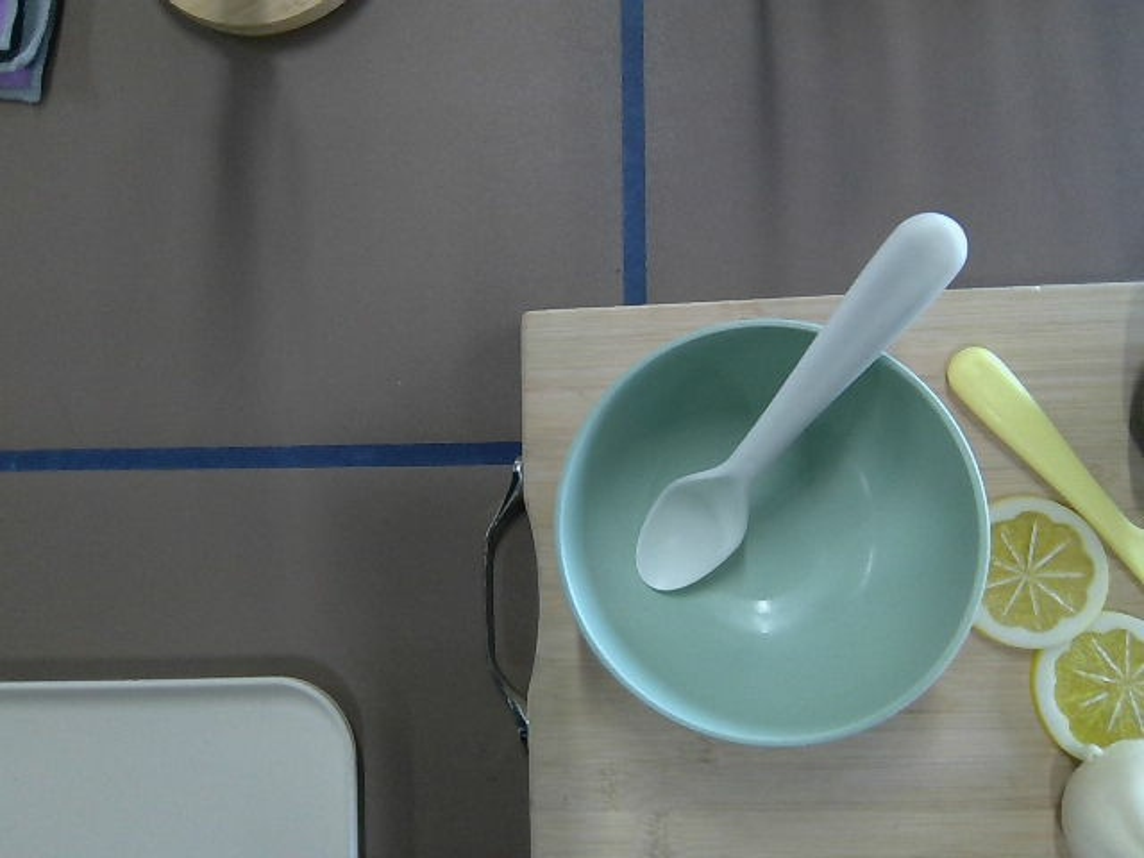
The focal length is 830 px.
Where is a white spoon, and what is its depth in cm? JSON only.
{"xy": [787, 410], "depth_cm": 26.9}
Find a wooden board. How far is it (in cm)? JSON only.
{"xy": [590, 787], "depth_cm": 32.9}
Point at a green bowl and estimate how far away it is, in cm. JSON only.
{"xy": [857, 588], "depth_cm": 29.4}
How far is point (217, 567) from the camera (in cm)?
36.8
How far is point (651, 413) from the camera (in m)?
0.294
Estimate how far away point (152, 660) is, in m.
0.368
